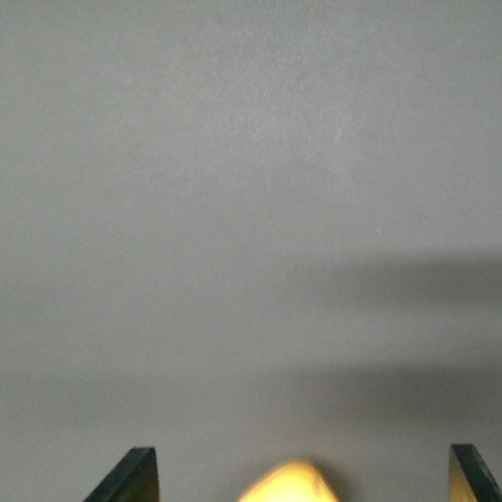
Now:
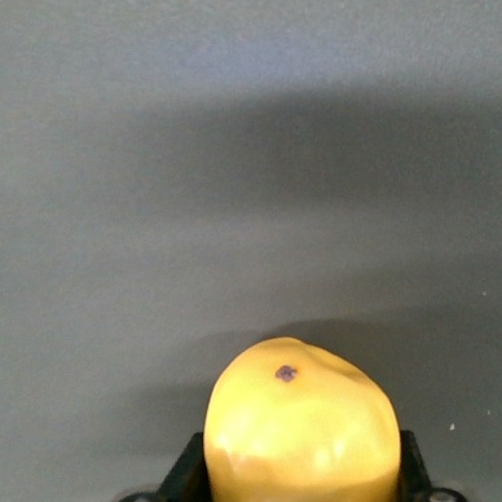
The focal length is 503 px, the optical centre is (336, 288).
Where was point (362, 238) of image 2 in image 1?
[330, 424]
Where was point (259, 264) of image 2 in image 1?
[284, 429]
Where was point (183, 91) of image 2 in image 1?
[264, 359]
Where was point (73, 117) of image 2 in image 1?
[220, 362]
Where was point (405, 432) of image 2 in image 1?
on the gripper
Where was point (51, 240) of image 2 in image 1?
[199, 407]
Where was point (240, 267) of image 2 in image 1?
[276, 429]
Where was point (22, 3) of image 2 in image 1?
[212, 324]
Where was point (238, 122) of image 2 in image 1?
[284, 372]
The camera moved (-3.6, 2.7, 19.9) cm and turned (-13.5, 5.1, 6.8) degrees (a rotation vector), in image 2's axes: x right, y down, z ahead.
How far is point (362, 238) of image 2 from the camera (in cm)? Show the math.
Same point in image 1: (330, 424)
Lens distortion: small
Without the rotation = (330, 424) rotated by (13.5, -5.1, -6.8) degrees = (295, 305)
Disparity in x = 295 − 362 = -67 px
Pixels from centre = 295 − 336 = -41 px
Depth = (focal length × move right − pixels from centre × move ahead) / disparity = (503 × (-3.6) − (-41) × 19.9) / (-67) = (-1810.8 − (-815.9)) / (-67) = -994.9 / (-67) = 14.8 cm
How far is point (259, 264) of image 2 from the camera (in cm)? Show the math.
Same point in image 1: (284, 429)
Lens distortion: small
Without the rotation = (284, 429) rotated by (13.5, -5.1, -6.8) degrees = (251, 316)
Disparity in y = 316 − 264 = 52 px
Pixels from centre = 316 − 288 = 28 px
Depth = (focal length × move down − pixels from centre × move ahead) / disparity = (503 × 2.7 − 28 × 19.9) / 52 = (1358.1 − 557.2) / 52 = 800.9 / 52 = 15.4 cm
